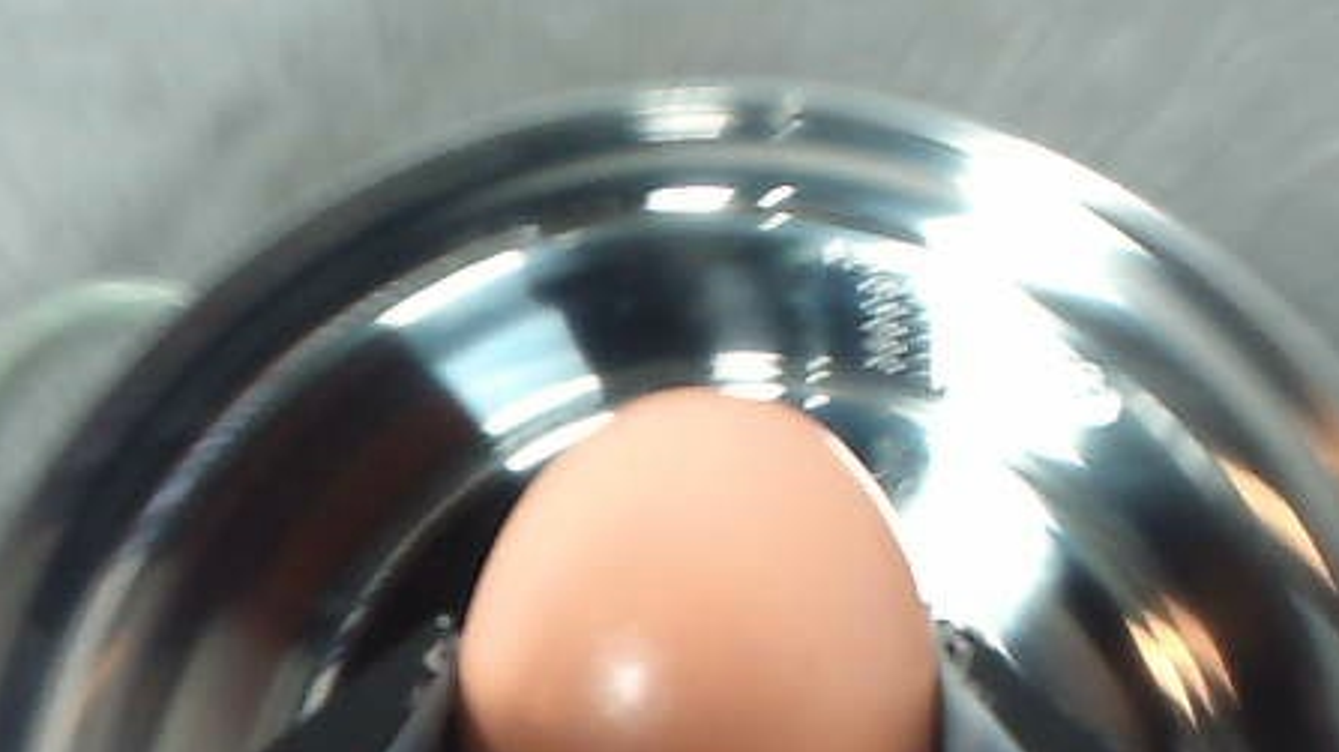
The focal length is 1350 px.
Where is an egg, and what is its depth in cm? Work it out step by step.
Pixel: (702, 660)
Opposite edges: (459, 717), (936, 717)
Apparent size = 936 − 459 = 477 px
Real size ≈ 4.0 cm
Distance = focal length × real size / apparent size = 1350 × 4.0 / 477 = 11.3 cm
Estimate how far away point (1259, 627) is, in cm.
21.7
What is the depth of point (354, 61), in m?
0.429
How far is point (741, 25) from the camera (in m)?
0.415
